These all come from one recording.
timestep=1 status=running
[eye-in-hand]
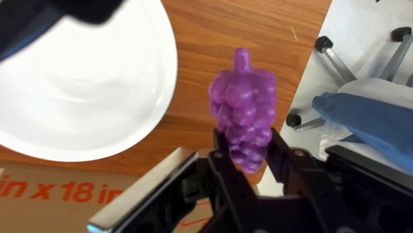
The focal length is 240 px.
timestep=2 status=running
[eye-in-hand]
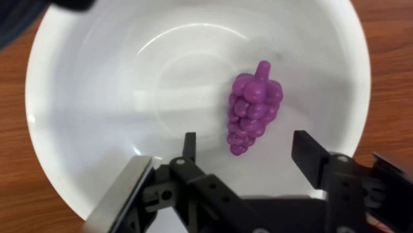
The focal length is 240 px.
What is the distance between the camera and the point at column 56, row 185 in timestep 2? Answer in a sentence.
The point at column 56, row 185 in timestep 2 sits 16.7 cm from the camera.

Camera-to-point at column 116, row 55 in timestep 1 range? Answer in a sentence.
The camera sees the point at column 116, row 55 in timestep 1 at a depth of 27.9 cm.

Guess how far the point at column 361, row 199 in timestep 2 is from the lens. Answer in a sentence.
The point at column 361, row 199 in timestep 2 has a depth from the camera of 8.6 cm.

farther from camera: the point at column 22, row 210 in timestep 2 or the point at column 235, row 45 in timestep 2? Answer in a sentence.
Comparing the point at column 235, row 45 in timestep 2 and the point at column 22, row 210 in timestep 2, the more distant object is the point at column 22, row 210 in timestep 2.

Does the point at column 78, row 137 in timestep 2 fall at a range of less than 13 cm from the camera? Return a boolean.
false

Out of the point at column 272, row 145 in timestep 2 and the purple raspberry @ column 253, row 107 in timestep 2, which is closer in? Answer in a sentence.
Comparing how far the point at column 272, row 145 in timestep 2 and the purple raspberry @ column 253, row 107 in timestep 2 are from the camera, the nearer is the purple raspberry @ column 253, row 107 in timestep 2.

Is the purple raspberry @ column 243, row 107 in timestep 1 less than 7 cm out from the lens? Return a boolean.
false

